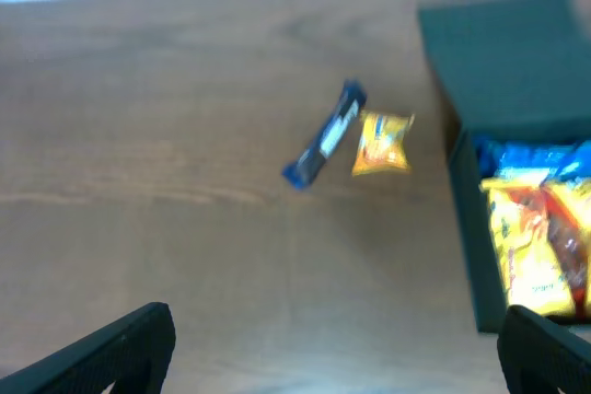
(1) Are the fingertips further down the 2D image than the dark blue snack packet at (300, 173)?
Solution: yes
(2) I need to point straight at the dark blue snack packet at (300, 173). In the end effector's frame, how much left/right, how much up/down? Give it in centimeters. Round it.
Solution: left by 4 centimeters; down by 8 centimeters
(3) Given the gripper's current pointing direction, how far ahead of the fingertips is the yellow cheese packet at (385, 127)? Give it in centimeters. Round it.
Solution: 31 centimeters
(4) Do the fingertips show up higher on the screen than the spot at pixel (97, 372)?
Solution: yes
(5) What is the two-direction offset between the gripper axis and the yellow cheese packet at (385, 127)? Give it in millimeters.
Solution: right by 57 millimeters; down by 30 millimeters
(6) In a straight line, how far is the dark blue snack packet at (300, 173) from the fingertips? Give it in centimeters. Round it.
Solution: 30 centimeters
